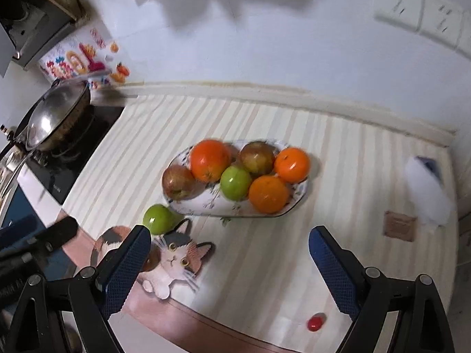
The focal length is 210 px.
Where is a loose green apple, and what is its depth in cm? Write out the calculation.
Pixel: (158, 219)
Edge pixels: (148, 208), (168, 231)
Size in pixels = sqrt((168 - 148)^2 + (231 - 208)^2) = 30 px
Physical size ≈ 5.3 cm
Depth = focal length * physical size / size in pixels = 210 * 5.3 / 30 = 37.1 cm
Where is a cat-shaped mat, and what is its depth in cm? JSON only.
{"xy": [175, 259], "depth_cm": 35.2}
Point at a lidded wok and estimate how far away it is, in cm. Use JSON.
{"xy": [53, 116], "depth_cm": 46.8}
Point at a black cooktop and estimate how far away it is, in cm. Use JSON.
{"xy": [69, 162], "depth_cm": 58.7}
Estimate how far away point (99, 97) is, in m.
0.768
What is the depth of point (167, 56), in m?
0.494
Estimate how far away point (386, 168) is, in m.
0.343
